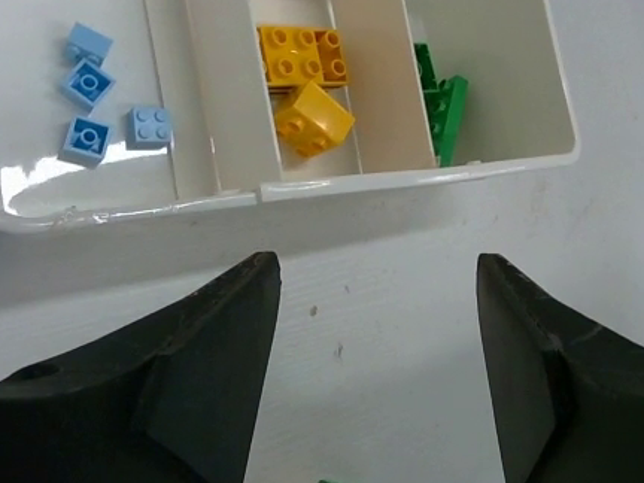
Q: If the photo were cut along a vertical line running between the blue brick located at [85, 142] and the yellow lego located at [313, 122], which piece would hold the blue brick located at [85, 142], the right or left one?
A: left
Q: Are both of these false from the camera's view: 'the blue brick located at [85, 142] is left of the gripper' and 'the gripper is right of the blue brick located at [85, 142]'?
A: no
